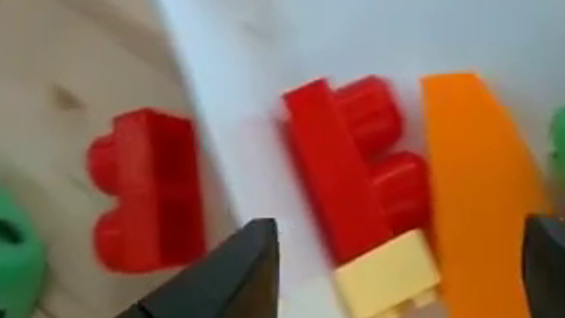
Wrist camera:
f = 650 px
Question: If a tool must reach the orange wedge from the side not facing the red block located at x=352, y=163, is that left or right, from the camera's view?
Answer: Right

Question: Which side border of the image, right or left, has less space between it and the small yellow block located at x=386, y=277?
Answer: Right

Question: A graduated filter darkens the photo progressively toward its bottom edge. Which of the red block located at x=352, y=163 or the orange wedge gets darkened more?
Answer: The orange wedge

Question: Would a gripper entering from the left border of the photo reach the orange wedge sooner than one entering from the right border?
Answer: No

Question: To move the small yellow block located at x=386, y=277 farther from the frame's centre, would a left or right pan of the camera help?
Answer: Left

